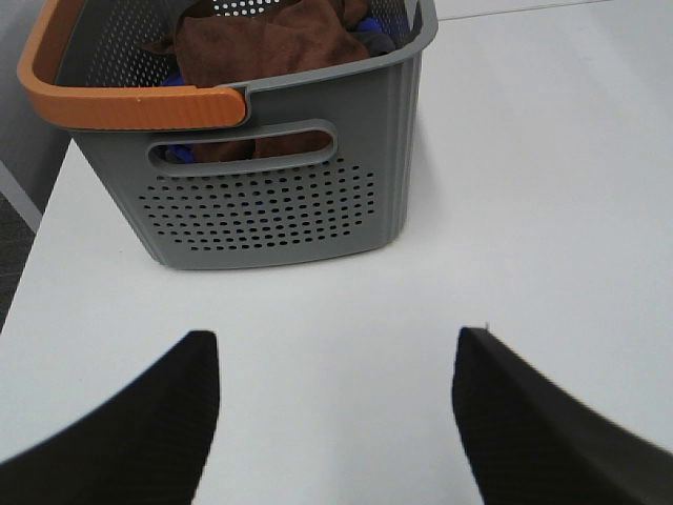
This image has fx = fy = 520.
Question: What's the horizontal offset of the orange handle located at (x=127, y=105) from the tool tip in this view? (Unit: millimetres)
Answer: The lateral offset of the orange handle located at (x=127, y=105) from the gripper fingertips is 114 mm to the left.

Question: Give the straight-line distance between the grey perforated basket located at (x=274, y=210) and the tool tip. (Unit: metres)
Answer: The grey perforated basket located at (x=274, y=210) lies roughly 0.272 m from the fingertips.

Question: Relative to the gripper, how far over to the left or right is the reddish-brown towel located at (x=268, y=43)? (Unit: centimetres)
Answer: The side-to-side move that centers the gripper on the reddish-brown towel located at (x=268, y=43) is 4.7 cm to the left.

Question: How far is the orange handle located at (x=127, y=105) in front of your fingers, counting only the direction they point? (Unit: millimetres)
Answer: Only counting the approach direction, the orange handle located at (x=127, y=105) is forward of the fingertip plane by 201 mm.

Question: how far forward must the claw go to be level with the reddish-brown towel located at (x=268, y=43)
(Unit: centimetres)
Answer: The along-axis distance from the fingertips to the reddish-brown towel located at (x=268, y=43) works out to 33.8 cm.

